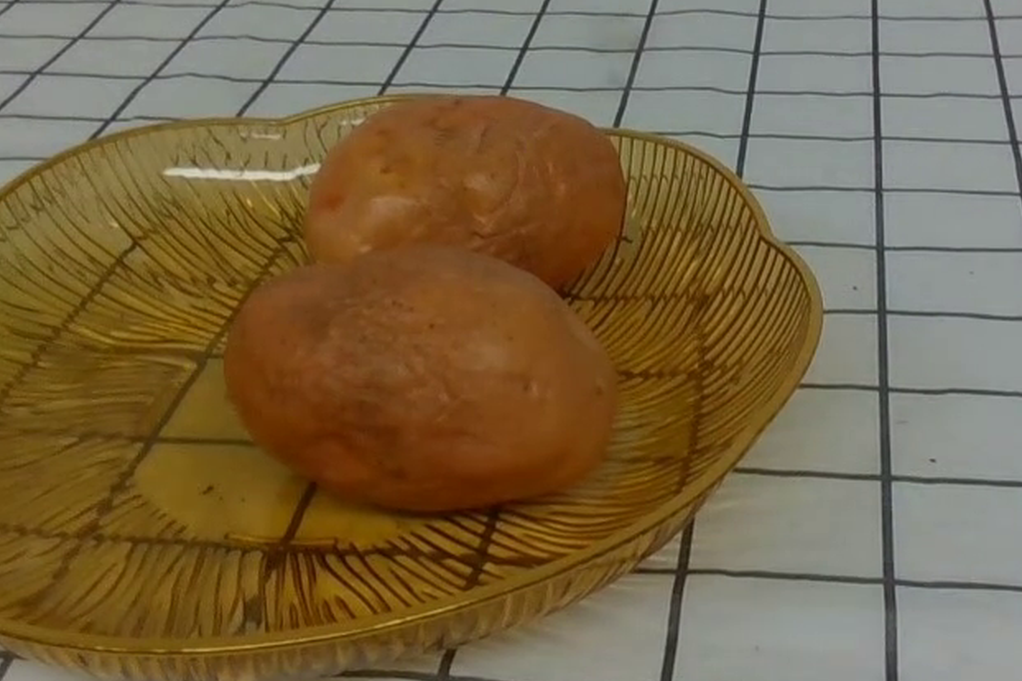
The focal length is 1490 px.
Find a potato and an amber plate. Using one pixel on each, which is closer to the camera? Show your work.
Potato: pixel (417, 370), depth ≈ 32.6 cm
Amber plate: pixel (15, 461), depth ≈ 38.0 cm
Comparison: 32.6 < 38.0
Closer: potato
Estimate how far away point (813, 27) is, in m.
0.634
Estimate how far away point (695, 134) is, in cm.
55.0
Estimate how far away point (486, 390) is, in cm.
32.9
